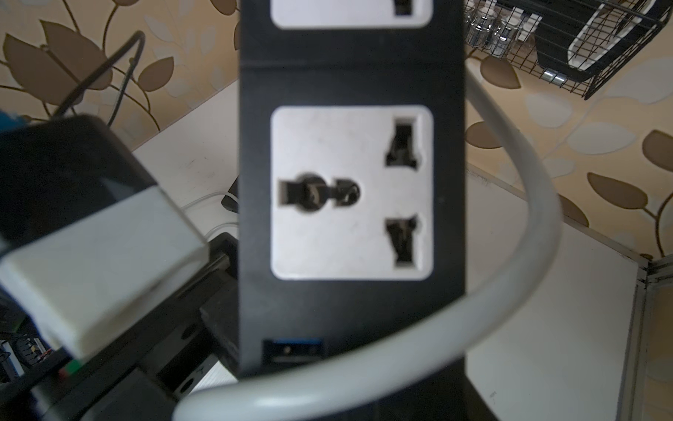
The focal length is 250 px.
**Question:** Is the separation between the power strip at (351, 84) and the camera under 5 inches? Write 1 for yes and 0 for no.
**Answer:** 1

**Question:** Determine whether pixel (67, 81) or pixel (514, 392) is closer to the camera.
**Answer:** pixel (514, 392)

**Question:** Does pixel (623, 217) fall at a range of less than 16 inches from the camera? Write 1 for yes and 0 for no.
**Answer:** 0

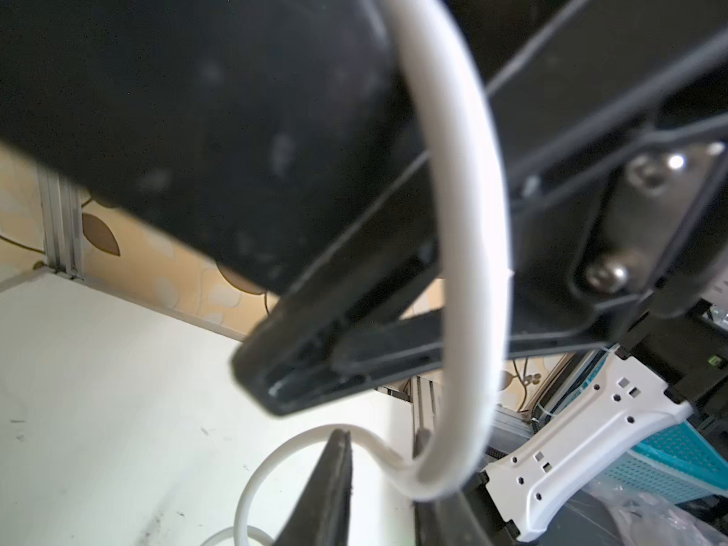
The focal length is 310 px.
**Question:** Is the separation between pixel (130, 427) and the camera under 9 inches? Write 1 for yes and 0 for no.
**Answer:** 0

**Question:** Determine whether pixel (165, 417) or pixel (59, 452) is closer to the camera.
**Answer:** pixel (59, 452)

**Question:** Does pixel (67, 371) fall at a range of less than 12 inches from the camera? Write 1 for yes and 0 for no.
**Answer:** 0

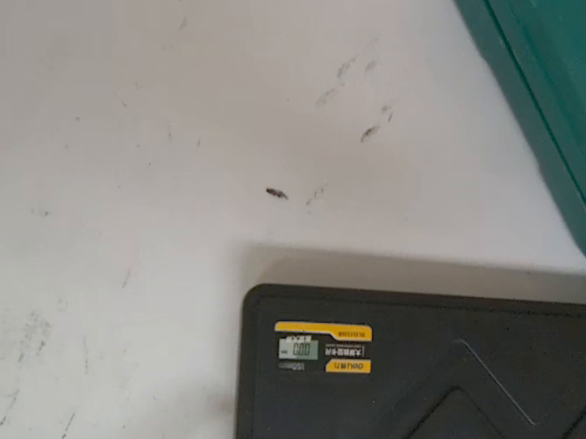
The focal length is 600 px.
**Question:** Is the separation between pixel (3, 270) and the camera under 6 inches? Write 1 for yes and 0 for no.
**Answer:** 0

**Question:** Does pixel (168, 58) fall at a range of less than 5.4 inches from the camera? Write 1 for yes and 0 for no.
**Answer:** 0

